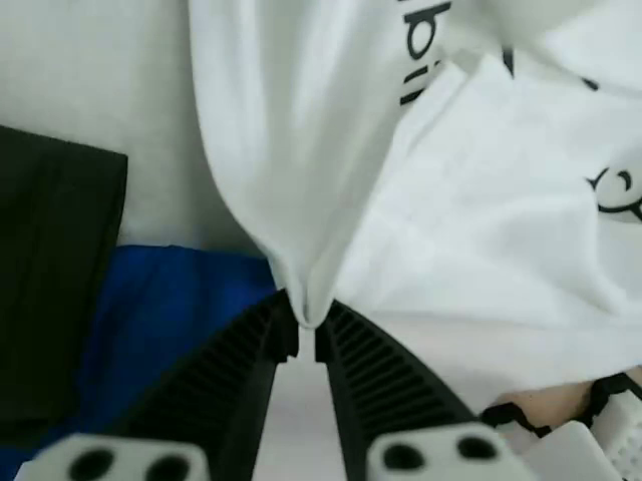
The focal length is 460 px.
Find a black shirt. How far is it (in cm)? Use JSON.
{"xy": [55, 280], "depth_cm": 13.2}
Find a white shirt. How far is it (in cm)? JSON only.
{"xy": [331, 170], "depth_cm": 13.6}
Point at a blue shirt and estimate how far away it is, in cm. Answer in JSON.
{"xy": [161, 320], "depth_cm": 14.7}
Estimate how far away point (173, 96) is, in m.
0.14
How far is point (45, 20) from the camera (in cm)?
12.8
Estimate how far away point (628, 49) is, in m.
0.14
